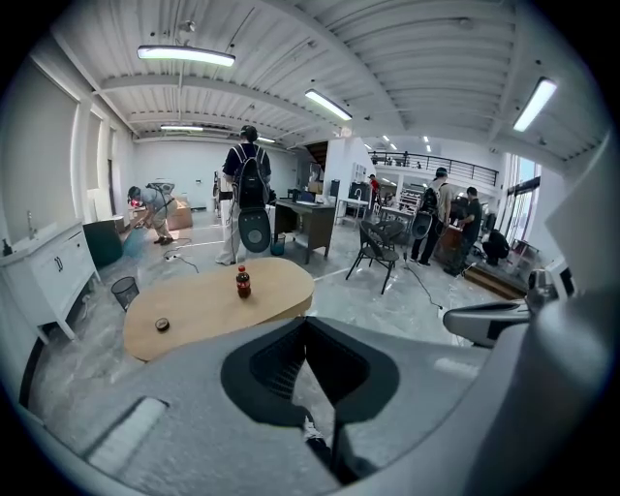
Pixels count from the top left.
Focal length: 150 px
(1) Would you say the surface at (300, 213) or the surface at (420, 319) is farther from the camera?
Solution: the surface at (300, 213)
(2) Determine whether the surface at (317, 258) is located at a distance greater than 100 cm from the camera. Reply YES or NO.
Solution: YES
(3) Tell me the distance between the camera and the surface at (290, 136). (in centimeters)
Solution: 457 cm
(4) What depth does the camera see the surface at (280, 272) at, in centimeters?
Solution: 89 cm
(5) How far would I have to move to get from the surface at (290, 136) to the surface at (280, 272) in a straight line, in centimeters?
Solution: 560 cm
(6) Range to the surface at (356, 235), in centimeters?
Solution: 346 cm
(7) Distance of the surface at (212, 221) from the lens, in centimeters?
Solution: 337 cm
